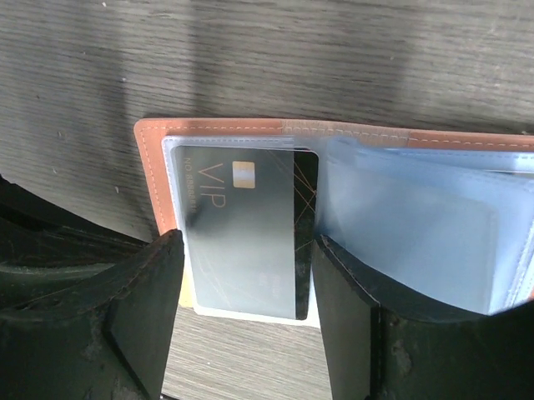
<question>To group a napkin with the wallet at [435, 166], which side of the photo, left or right, should it be placed on?</question>
<answer>Right</answer>
<question>If I tell a helper to swap the wallet with the black card at [245, 187], in which direction would they carry the wallet across the image, right or left?</question>
<answer>Left</answer>
